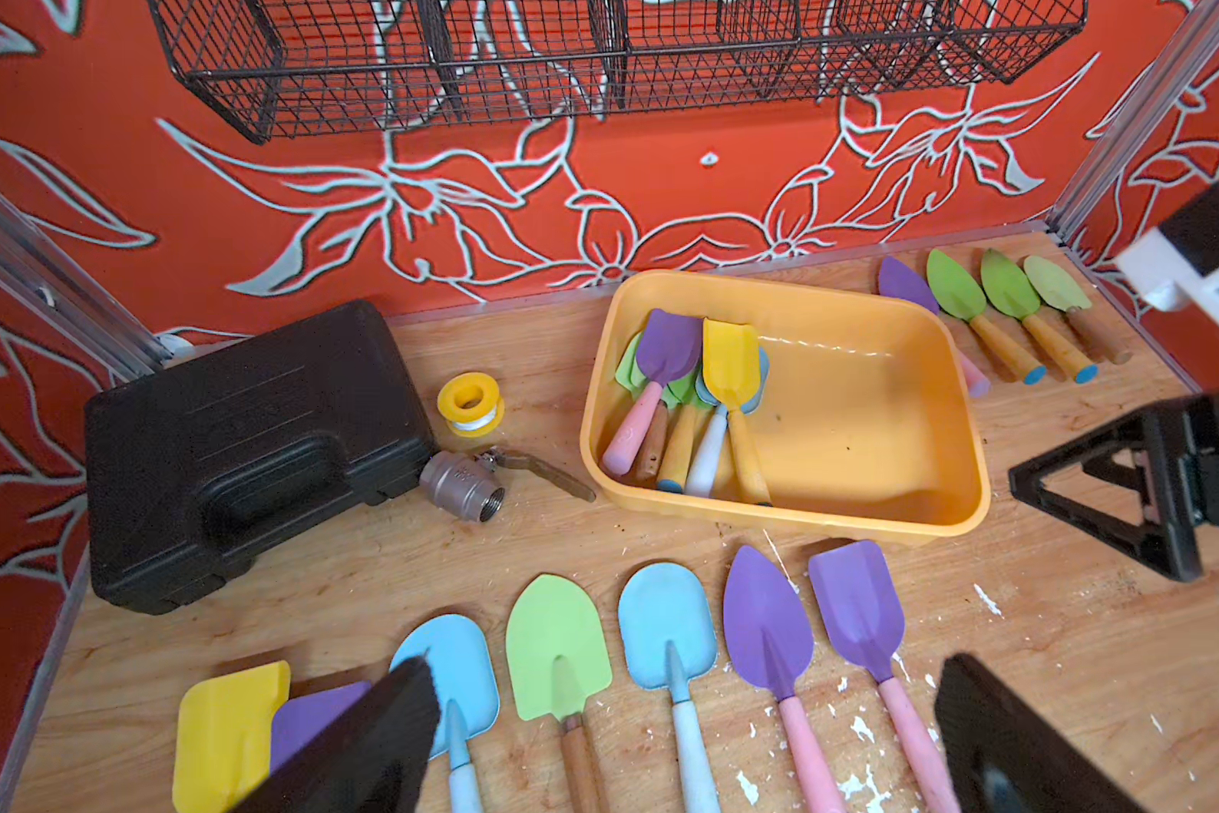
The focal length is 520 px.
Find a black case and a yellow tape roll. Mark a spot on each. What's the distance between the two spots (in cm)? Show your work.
Black case: pixel (237, 447), depth ≈ 41.6 cm
Yellow tape roll: pixel (472, 408), depth ≈ 50.0 cm
Offset across the image ≈ 15.8 cm
Depth offset = 50.0 - 41.6 = 8.4 cm
Straight-line distance = √(offset across the image² + depth offset²) = √(15.8² + 8.4²) = 17.9 cm
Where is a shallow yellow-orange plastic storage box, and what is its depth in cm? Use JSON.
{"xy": [867, 437], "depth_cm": 54.1}
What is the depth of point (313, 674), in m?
0.391
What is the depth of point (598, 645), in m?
0.413
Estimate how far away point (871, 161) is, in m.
0.642
